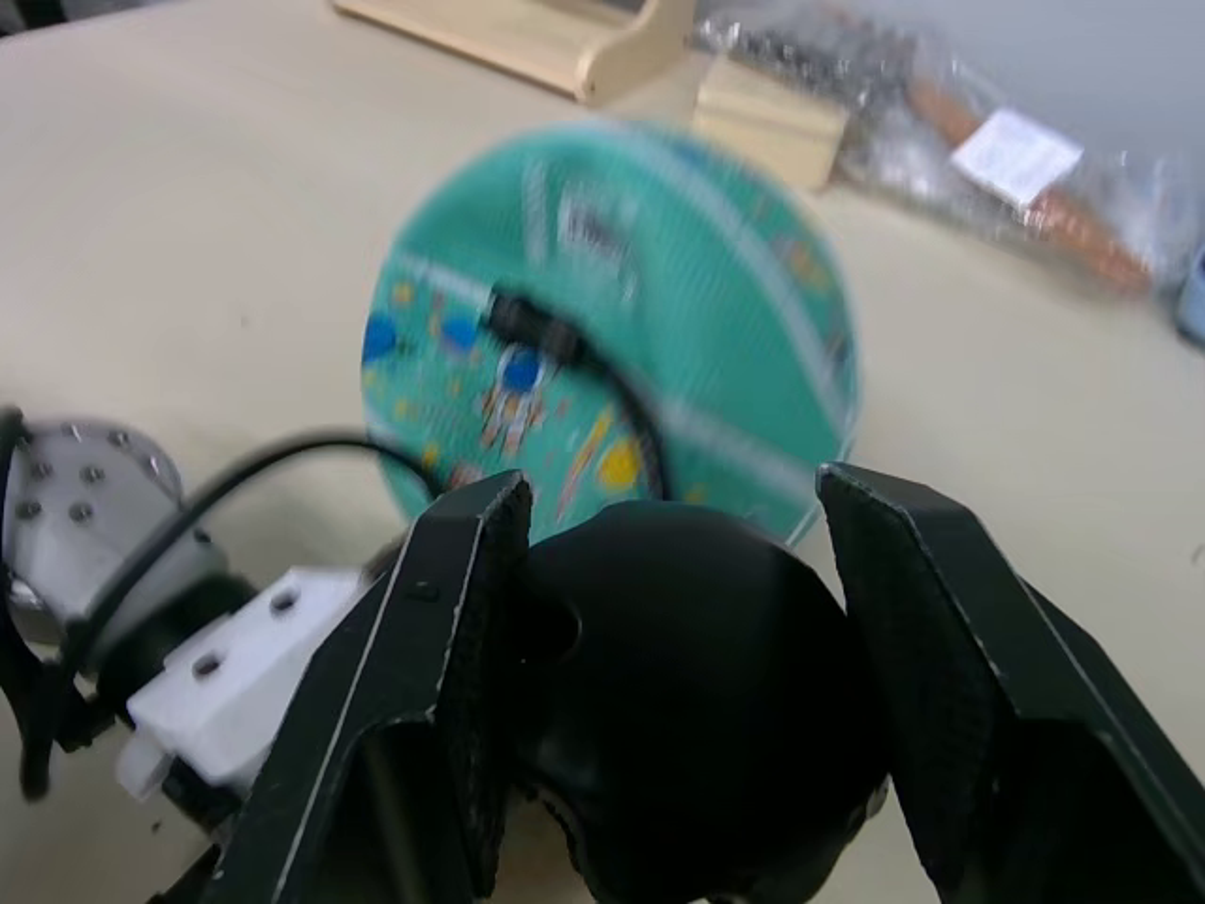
Let's figure out how wide the white label at (1013,155) is. (Unit: metres) Leave out the unit.
0.060
